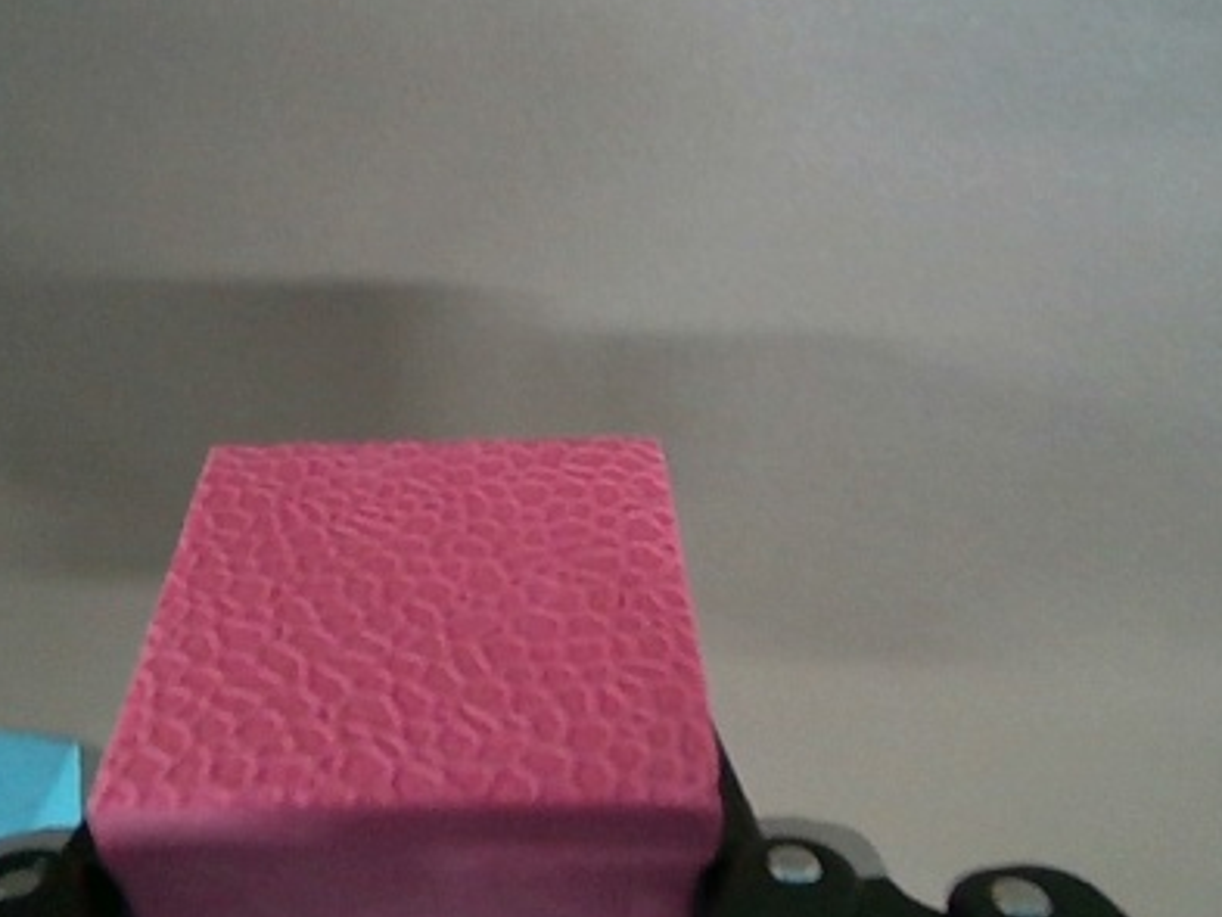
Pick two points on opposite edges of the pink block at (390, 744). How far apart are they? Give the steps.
True size: about 5.9 cm
Edges: (108, 751), (715, 738)
Apparent size = sqrt((715 - 108)^2 + (751 - 738)^2) = 607 px
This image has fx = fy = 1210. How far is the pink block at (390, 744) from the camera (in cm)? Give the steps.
Depth = focal length * true size / apparent size = 1210 * 5.9 / 607 = 11.8 cm
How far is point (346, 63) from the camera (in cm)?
21.7
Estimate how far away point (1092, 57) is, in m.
0.211
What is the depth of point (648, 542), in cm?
14.4
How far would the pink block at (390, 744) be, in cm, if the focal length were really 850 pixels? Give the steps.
Depth = focal length * true size / apparent size = 850 * 5.9 / 607 = 8.3 cm
